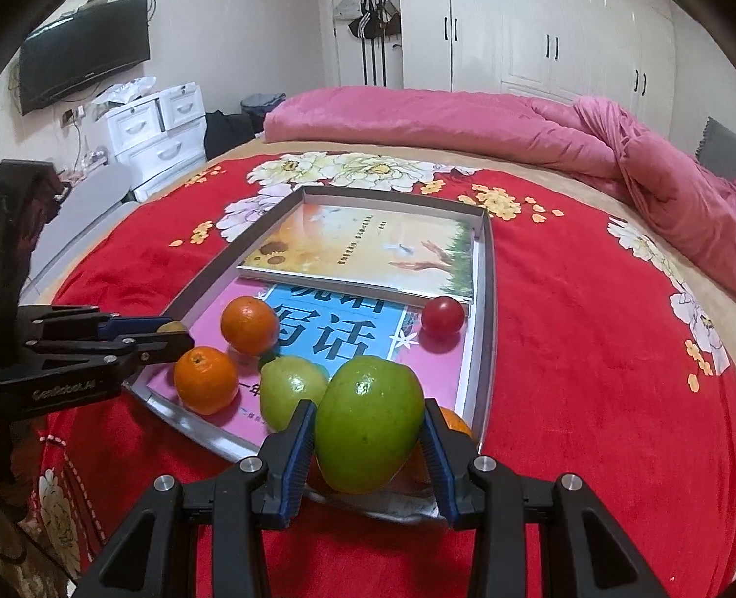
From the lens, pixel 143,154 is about 95.4 cm away.
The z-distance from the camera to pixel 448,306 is 19.4 cm.
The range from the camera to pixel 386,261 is 25.6 cm.
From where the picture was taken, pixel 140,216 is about 39.8 cm away.
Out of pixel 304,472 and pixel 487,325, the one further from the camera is pixel 487,325.
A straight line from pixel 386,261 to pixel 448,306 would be 8.1 cm long.
